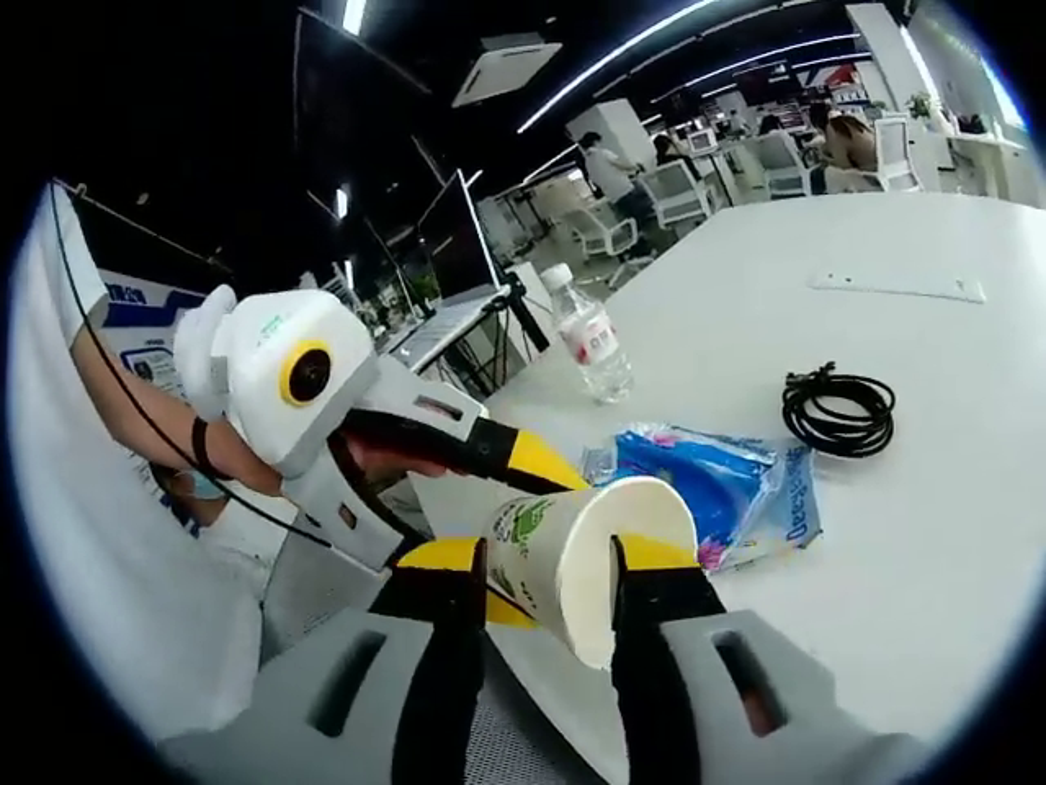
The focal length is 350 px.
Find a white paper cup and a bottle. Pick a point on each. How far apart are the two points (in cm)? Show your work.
White paper cup: pixel (549, 551), depth: about 9.9 cm
Bottle: pixel (582, 322), depth: about 37.0 cm
Gap in the image plane: about 12.6 cm
Depth gap = 37.0 - 9.9 = 27.1 cm
Total distance = sqrt(gap in the image plane^2 + depth gap^2) = sqrt(12.6^2 + 27.1^2) = 29.9 cm
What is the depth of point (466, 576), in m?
0.080
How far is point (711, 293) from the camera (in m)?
0.515
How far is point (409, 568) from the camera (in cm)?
8.0
